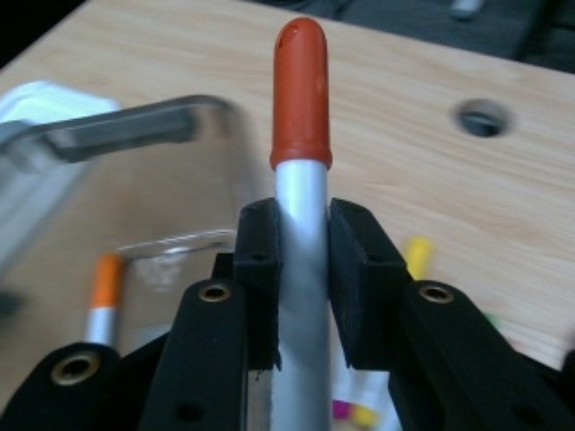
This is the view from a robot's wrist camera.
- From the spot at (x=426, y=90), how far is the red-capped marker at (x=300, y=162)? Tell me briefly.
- Close to 0.333m.
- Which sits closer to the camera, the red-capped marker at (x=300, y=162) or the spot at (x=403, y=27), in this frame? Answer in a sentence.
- That's the red-capped marker at (x=300, y=162).
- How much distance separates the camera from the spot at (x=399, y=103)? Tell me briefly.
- Looks like 0.387m.
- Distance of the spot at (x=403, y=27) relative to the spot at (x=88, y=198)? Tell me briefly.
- Around 1.349m, point to point.
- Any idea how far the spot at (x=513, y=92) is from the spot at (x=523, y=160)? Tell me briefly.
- Straight line: 0.082m.
